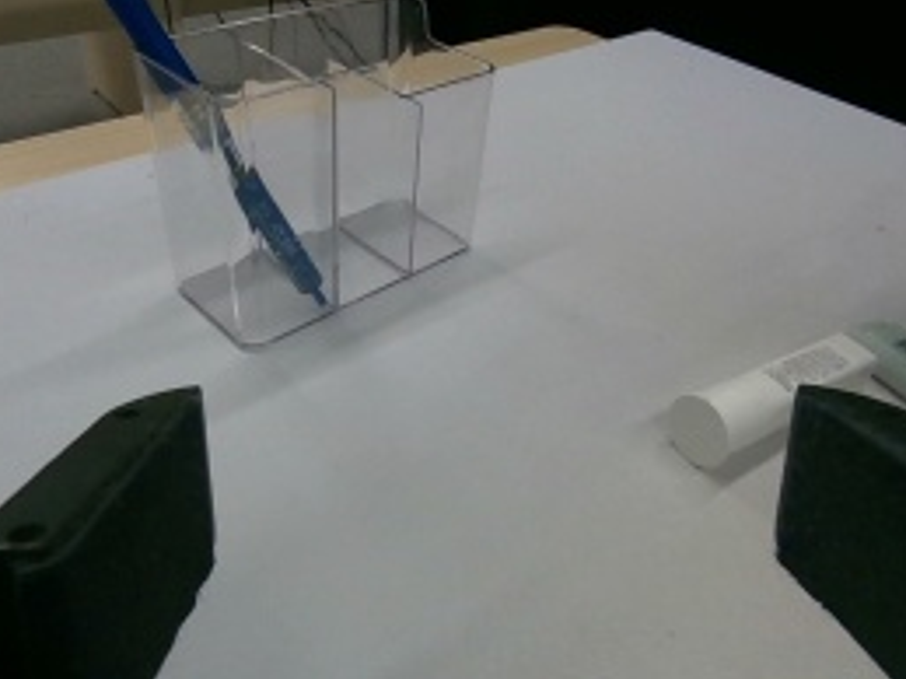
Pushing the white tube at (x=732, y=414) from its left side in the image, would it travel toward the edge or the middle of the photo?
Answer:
the edge
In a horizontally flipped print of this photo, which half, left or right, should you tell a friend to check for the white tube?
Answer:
left
